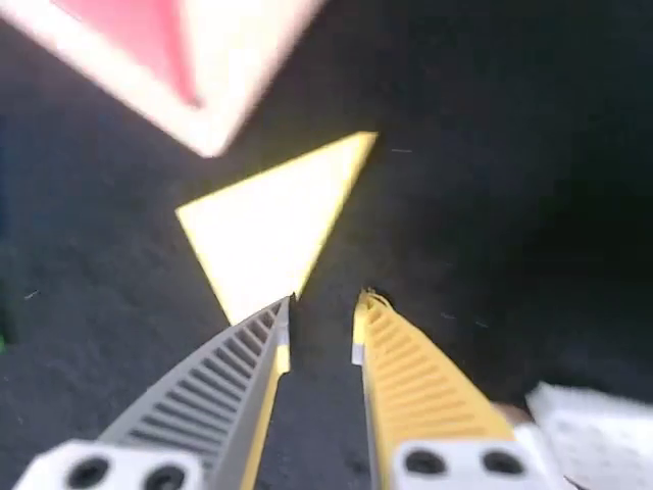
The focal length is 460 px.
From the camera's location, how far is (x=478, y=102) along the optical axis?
0.484ft

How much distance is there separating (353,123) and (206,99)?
0.168ft

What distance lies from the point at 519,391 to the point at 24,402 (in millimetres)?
220

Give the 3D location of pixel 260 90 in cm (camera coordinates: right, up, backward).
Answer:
(-2.2, 5.2, -15.5)

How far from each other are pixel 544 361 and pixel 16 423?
0.784 feet

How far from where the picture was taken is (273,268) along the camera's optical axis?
0.578 ft

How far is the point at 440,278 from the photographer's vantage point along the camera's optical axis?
16.7 cm

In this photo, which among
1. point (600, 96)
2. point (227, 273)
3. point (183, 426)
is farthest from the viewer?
point (227, 273)

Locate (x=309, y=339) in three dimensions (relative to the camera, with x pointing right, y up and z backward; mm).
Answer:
(-6, -38, -184)

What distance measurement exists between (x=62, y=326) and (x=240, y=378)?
13.9cm

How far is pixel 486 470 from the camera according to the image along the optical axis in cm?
7.3

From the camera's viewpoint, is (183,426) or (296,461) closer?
(183,426)

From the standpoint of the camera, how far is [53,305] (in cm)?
19.6

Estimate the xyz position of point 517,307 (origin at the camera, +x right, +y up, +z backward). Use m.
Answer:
(0.069, -0.023, -0.166)

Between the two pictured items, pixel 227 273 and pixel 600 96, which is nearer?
pixel 600 96

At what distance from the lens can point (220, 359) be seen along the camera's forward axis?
106 mm

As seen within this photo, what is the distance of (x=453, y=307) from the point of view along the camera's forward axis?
17.0cm

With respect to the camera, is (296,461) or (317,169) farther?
(296,461)

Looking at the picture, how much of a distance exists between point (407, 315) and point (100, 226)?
12.4cm

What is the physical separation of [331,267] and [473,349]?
6.2cm

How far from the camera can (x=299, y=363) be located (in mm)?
188

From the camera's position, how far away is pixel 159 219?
177mm

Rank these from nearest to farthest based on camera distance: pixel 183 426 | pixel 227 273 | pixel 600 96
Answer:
pixel 183 426, pixel 600 96, pixel 227 273
